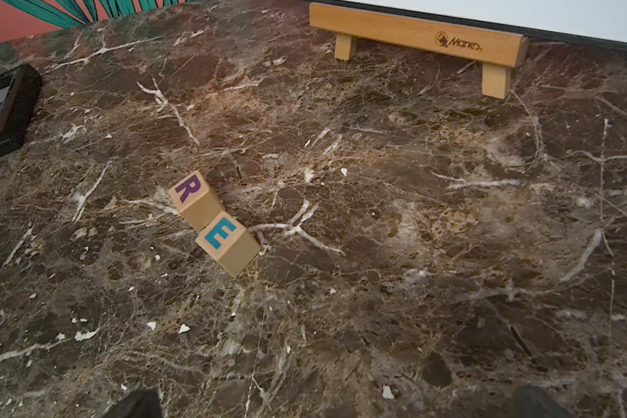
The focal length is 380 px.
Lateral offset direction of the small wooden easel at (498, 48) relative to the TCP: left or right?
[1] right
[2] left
1
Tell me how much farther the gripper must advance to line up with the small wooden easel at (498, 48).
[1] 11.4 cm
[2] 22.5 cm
2
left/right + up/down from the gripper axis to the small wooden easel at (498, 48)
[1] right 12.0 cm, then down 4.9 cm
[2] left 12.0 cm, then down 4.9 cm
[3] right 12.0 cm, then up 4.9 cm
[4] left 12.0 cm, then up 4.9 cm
3
